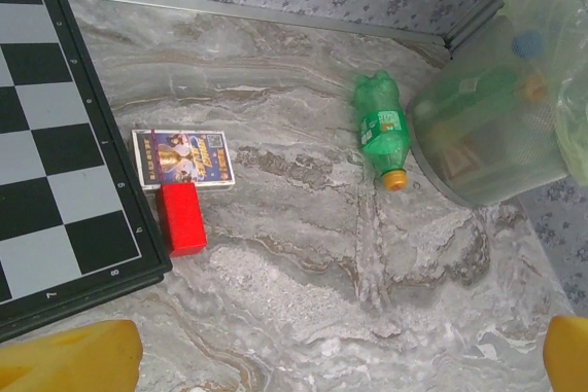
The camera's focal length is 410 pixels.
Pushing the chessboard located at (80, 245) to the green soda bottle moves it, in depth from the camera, farther
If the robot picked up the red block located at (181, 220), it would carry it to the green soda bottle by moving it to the right in the frame.
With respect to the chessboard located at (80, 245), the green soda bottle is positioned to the right in the frame.
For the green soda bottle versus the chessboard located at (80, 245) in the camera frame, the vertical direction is up.
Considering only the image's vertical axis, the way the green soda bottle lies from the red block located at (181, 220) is up.
